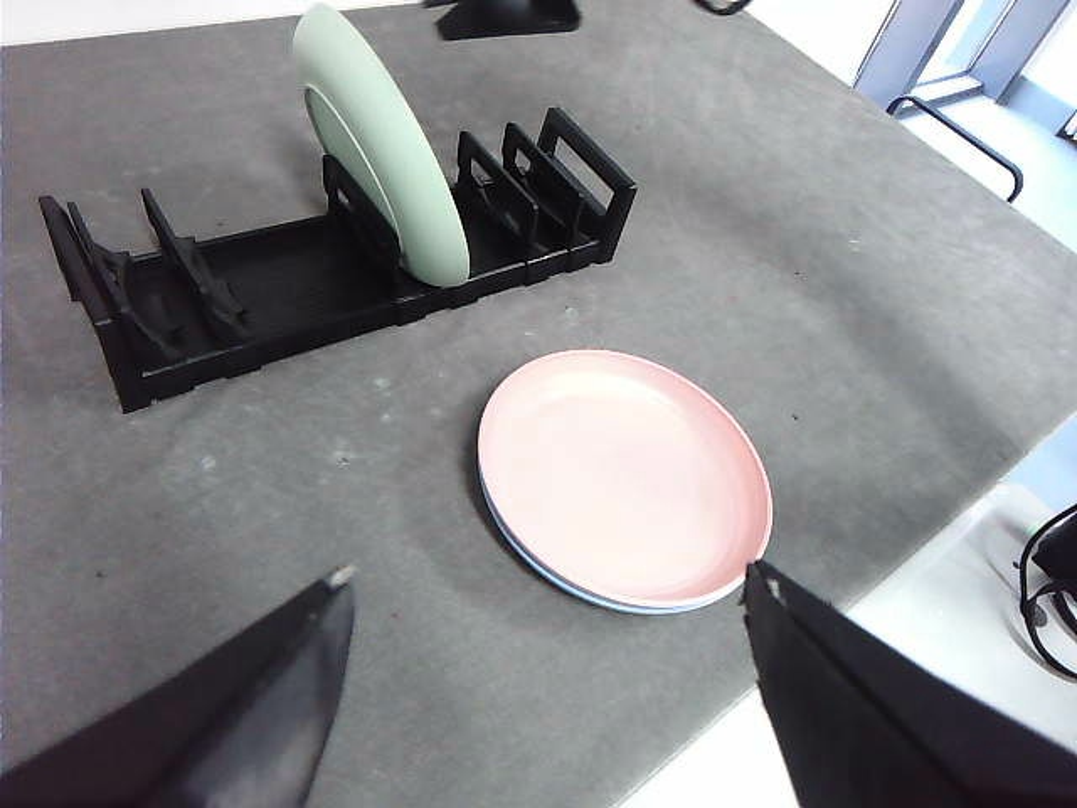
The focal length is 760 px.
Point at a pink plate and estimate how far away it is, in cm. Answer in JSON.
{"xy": [626, 480], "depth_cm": 52.5}
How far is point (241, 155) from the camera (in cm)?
65.6
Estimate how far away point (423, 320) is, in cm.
58.4
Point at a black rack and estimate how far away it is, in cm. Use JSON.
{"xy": [185, 315], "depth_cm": 52.1}
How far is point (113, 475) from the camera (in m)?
0.449
